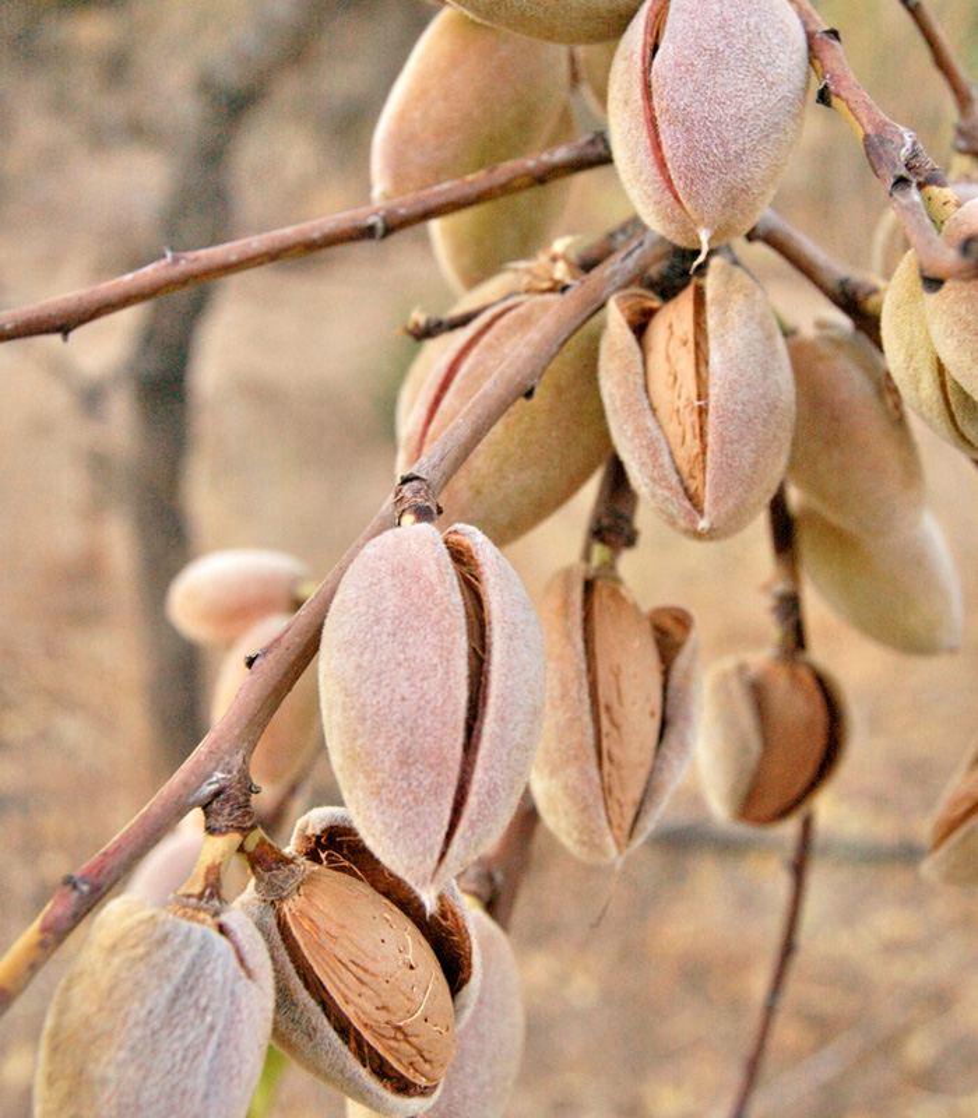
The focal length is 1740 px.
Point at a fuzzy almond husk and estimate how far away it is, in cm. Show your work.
Position in the image: (432, 698)
Endpoints: (429, 524), (429, 896)
Size in the image = 896 - 524 = 372 px
Actual size ≈ 3.9 cm
Distance = focal length × actual size / size in the image = 1740 × 3.9 / 372 = 18.2 cm
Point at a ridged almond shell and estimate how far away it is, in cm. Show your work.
Position in the image: (612, 714)
Endpoints: (607, 860), (615, 580)
Size in the image = √((615 - 607)² + (860 - 580)²) = 280 px
Actual size ≈ 3.7 cm
Distance = focal length × actual size / size in the image = 1740 × 3.7 / 280 = 23.0 cm
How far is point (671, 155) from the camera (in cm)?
20.7
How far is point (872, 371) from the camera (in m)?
0.24
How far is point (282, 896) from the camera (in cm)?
19.0
